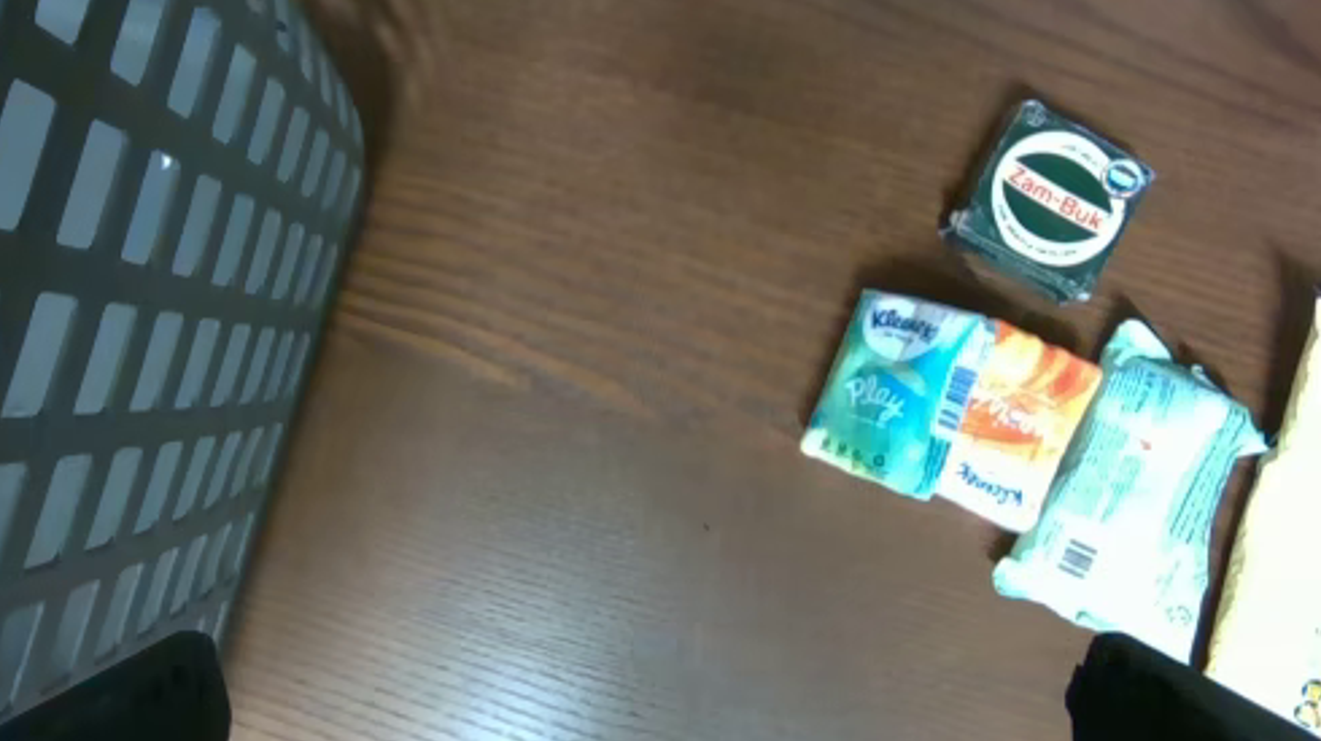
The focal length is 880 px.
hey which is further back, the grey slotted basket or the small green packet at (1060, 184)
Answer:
The small green packet lies farther out.
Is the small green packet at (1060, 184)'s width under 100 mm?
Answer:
Yes.
